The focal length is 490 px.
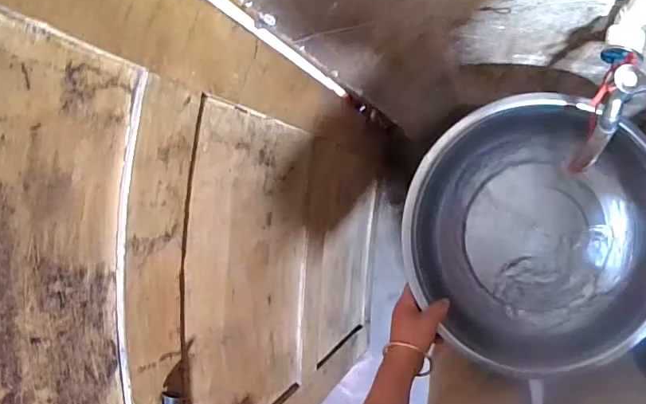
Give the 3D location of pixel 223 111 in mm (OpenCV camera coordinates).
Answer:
(-116, -96, 542)

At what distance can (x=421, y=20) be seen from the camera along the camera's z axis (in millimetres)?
575

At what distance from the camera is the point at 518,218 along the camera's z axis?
677 mm

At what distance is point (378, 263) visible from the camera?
1403 millimetres

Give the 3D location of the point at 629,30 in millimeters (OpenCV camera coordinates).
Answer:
(288, -169, 388)

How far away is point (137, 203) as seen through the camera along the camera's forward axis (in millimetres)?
412

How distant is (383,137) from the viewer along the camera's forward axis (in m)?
1.130

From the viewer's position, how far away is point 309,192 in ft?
2.709

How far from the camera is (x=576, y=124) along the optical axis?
648 millimetres

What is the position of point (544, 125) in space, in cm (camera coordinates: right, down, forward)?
(32.3, -11.4, 66.3)

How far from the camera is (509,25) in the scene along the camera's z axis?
557 millimetres

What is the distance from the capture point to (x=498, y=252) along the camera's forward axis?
68.0cm
